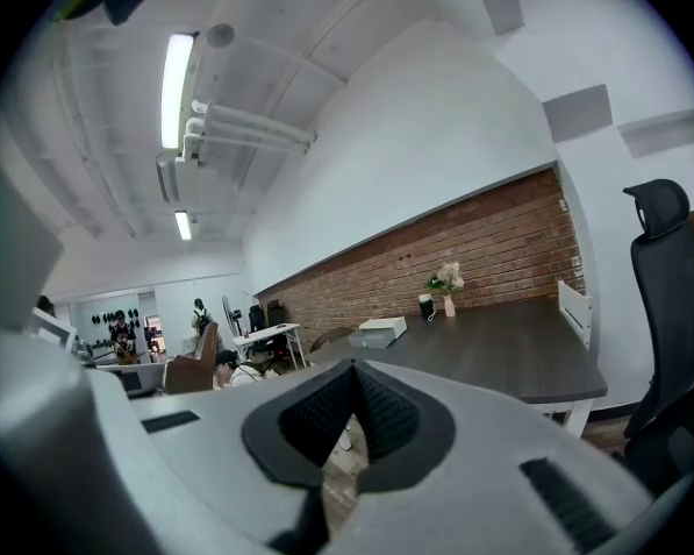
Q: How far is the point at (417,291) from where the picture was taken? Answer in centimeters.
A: Its depth is about 125.0 cm.
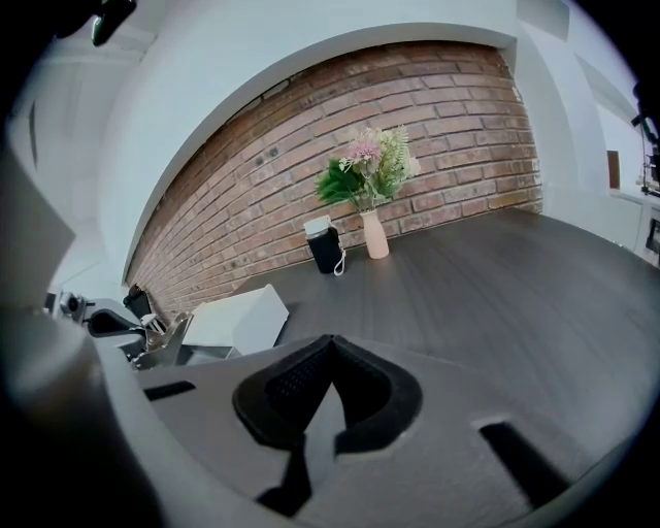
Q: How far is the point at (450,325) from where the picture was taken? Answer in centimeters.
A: Its depth is about 16.4 cm.
